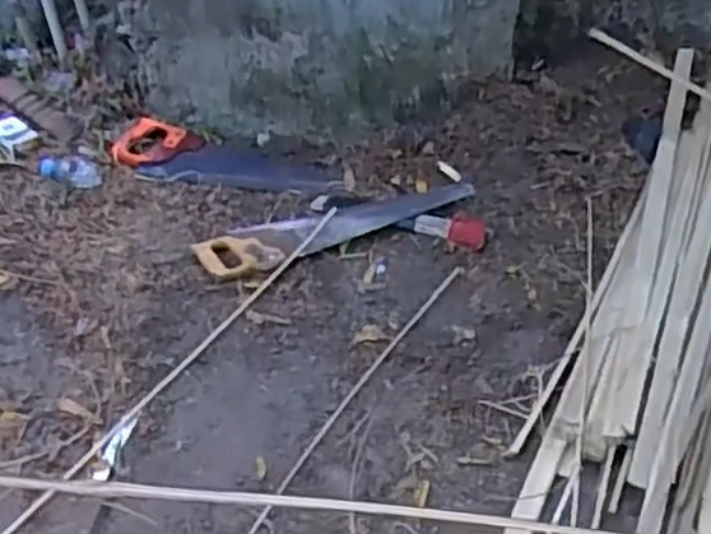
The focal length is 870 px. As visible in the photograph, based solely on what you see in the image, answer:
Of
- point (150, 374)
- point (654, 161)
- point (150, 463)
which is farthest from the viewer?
point (654, 161)

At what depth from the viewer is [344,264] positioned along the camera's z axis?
155.5 centimetres

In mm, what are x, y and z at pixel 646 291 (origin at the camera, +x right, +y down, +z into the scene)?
(477, 40, 1415)

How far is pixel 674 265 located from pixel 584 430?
1.265 feet

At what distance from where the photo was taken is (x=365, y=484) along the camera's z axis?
47.04 inches

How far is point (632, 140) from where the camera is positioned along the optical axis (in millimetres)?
1731

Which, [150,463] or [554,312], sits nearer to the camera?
[150,463]

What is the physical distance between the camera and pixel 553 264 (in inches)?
60.11

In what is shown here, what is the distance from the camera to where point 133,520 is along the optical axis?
116.2 centimetres

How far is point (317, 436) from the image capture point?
1275mm

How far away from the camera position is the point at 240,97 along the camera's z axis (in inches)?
71.94

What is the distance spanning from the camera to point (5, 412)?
1.298 m

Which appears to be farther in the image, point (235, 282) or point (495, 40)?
point (495, 40)

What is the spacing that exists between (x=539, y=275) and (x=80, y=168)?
2.962 feet

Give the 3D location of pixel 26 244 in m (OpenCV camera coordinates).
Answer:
(-0.589, -0.041, 1.561)

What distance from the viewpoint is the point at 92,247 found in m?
1.569

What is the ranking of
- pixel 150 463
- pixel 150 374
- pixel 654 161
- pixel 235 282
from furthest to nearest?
pixel 654 161 > pixel 235 282 > pixel 150 374 > pixel 150 463

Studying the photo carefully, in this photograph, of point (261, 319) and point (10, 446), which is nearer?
point (10, 446)

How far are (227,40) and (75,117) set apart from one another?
0.358 meters

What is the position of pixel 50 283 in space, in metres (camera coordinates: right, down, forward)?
(-0.526, 0.029, 1.500)

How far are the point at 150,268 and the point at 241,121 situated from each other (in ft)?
1.508

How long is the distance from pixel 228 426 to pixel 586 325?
59.2 centimetres

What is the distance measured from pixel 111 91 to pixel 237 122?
0.278 meters
